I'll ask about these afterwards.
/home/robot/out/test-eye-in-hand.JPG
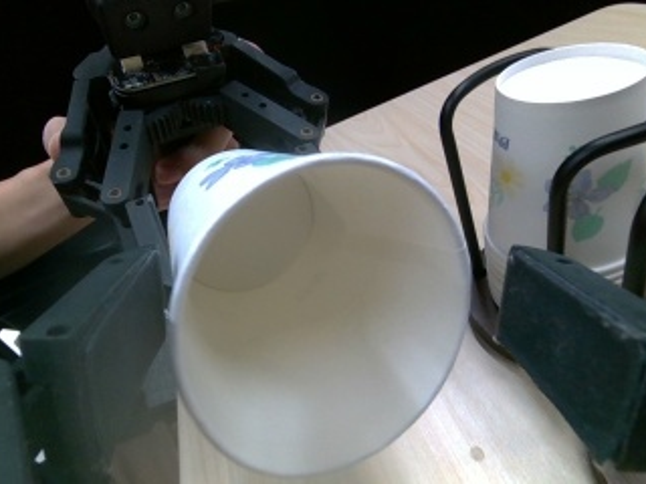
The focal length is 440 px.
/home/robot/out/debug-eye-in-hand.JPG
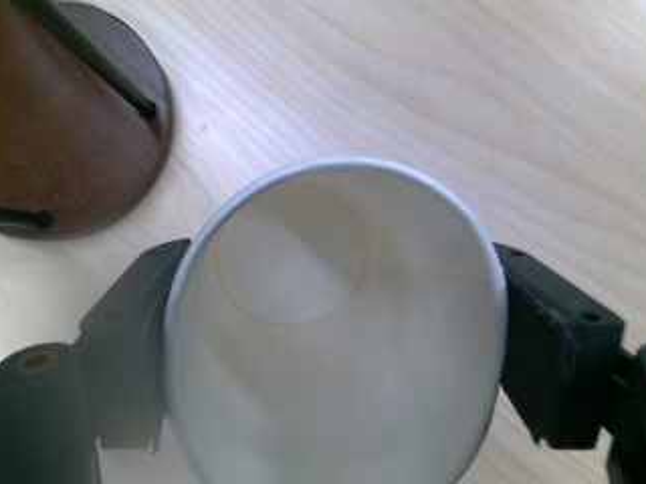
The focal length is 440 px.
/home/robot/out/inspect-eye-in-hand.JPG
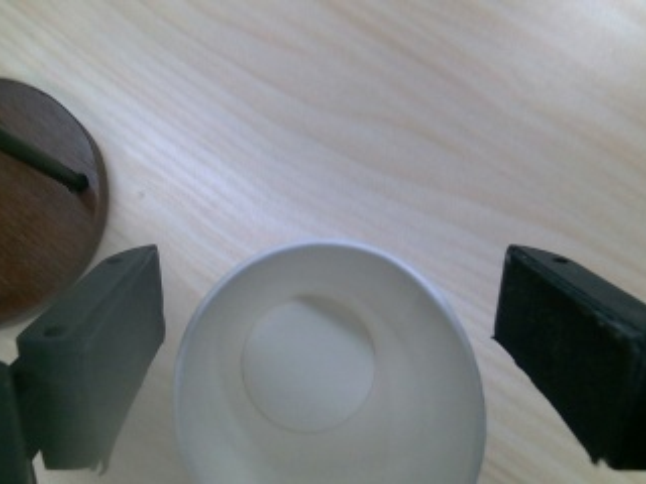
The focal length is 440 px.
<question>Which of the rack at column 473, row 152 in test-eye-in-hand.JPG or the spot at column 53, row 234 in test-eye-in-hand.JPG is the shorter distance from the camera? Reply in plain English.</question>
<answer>Between the rack at column 473, row 152 in test-eye-in-hand.JPG and the spot at column 53, row 234 in test-eye-in-hand.JPG, the one that comes first in depth is the spot at column 53, row 234 in test-eye-in-hand.JPG.</answer>
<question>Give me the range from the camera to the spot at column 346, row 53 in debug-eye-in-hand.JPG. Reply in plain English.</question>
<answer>The range from the camera to the spot at column 346, row 53 in debug-eye-in-hand.JPG is 7.8 in.</answer>
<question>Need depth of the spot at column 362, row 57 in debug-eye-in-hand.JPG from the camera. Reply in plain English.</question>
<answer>The camera's distance to the spot at column 362, row 57 in debug-eye-in-hand.JPG comes out to 7.8 in.</answer>
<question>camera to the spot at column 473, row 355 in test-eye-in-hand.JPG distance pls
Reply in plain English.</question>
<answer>The photo places the spot at column 473, row 355 in test-eye-in-hand.JPG at a depth of 9.7 in.</answer>
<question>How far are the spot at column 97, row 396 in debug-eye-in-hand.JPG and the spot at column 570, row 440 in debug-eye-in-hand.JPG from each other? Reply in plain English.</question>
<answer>The spot at column 570, row 440 in debug-eye-in-hand.JPG lies at a distance from the spot at column 97, row 396 in debug-eye-in-hand.JPG of about 2.9 in.</answer>
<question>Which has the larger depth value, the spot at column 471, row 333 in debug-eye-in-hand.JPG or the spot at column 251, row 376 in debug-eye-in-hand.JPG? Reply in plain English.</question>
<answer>Between the spot at column 471, row 333 in debug-eye-in-hand.JPG and the spot at column 251, row 376 in debug-eye-in-hand.JPG, the more distant from the lens is the spot at column 251, row 376 in debug-eye-in-hand.JPG.</answer>
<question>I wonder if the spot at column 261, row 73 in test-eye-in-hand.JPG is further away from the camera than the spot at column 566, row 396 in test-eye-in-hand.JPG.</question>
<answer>Yes</answer>
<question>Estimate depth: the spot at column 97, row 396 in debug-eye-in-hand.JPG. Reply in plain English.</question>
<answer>The camera is separated from the spot at column 97, row 396 in debug-eye-in-hand.JPG by 2.5 in.</answer>
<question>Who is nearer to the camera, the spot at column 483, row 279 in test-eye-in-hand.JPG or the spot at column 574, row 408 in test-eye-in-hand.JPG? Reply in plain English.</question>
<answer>Checking the spot at column 483, row 279 in test-eye-in-hand.JPG against the spot at column 574, row 408 in test-eye-in-hand.JPG, the one with less depth is the spot at column 574, row 408 in test-eye-in-hand.JPG.</answer>
